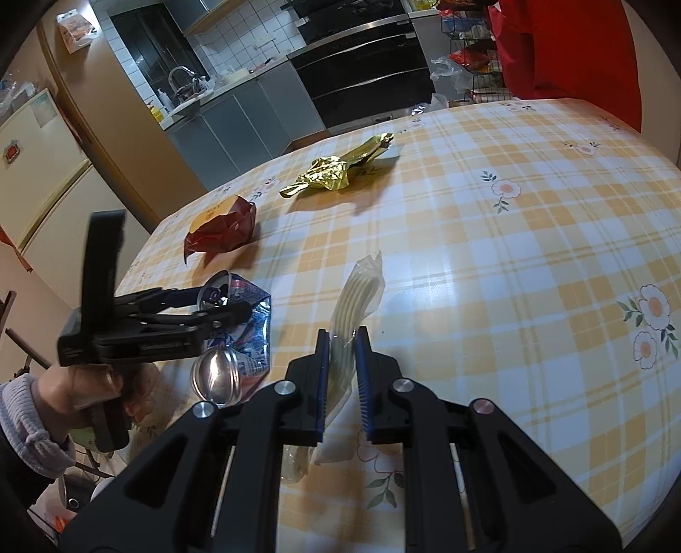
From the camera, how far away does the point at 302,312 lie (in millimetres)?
209

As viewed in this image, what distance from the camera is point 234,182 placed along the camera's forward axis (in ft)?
1.74

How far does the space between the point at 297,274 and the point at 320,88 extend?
1907mm

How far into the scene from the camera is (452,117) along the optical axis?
34.4cm

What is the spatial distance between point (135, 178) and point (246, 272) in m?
0.97

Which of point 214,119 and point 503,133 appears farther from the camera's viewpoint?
point 214,119

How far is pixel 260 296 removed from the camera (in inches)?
9.02

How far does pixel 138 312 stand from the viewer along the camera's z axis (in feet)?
0.60

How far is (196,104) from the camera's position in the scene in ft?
3.47

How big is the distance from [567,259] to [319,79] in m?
1.99

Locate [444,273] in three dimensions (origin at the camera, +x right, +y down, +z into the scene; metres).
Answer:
(0.074, 0.000, 0.179)

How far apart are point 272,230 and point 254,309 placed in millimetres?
125

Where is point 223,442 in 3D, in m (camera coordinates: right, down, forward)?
(-0.035, 0.050, 0.060)

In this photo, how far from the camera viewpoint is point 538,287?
139mm

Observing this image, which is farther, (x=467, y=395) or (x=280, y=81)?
(x=280, y=81)

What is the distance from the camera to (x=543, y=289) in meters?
0.14

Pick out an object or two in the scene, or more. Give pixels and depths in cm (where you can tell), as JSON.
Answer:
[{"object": "can", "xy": [250, 328], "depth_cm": 20.9}, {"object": "clear wrapper", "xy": [361, 289]}, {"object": "black oven", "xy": [361, 81], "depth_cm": 149.3}]

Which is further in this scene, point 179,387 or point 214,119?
point 214,119
